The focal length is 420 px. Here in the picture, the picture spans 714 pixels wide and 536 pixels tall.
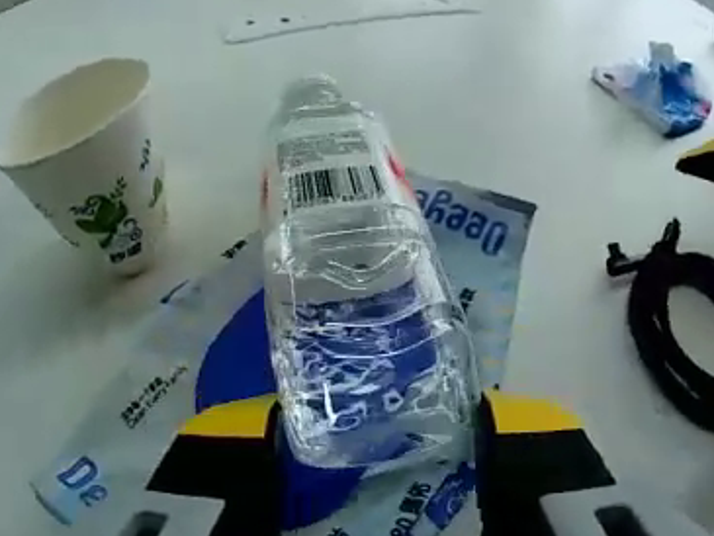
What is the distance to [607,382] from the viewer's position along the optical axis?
15.5cm

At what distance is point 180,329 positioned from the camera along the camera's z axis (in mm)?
155

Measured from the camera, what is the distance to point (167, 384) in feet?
0.458

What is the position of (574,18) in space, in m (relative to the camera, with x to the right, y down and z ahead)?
(0.302, -0.337, 0.438)

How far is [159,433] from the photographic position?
0.423ft

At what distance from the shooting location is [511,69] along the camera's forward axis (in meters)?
0.312

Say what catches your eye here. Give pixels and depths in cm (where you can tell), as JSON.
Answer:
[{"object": "clear water bottle", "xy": [347, 282]}, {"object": "blue plastic bag", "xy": [454, 231], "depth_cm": 18.0}, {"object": "paper cup", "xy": [92, 163], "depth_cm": 11.9}]

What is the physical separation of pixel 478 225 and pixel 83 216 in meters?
0.165

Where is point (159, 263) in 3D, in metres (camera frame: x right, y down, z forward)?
(-0.093, -0.001, 0.181)

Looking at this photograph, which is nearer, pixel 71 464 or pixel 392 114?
pixel 71 464

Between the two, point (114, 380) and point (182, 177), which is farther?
point (182, 177)

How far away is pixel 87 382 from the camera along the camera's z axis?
143 millimetres

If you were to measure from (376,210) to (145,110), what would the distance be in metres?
0.094

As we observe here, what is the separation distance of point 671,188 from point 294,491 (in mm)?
302

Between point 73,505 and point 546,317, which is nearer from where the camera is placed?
point 73,505

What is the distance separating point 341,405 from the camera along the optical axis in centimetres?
10.6

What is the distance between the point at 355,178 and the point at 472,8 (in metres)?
0.401

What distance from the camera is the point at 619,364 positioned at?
0.159m
